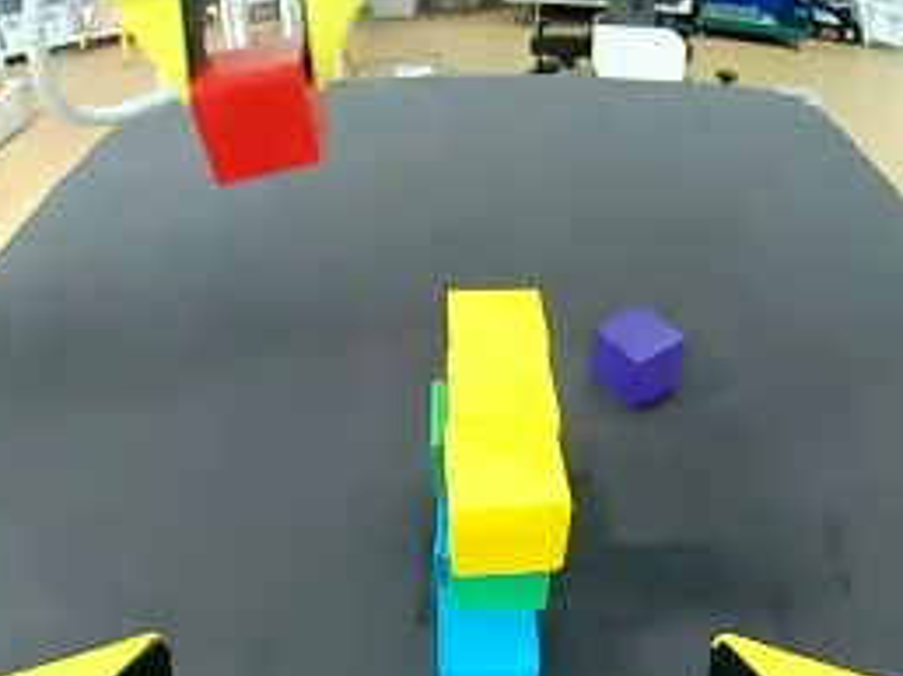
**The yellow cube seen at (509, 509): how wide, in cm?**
2.9cm

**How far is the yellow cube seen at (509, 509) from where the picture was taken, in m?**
0.182m

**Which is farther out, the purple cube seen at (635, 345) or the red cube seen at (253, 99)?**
the purple cube

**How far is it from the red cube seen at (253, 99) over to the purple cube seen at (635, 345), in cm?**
20.0cm

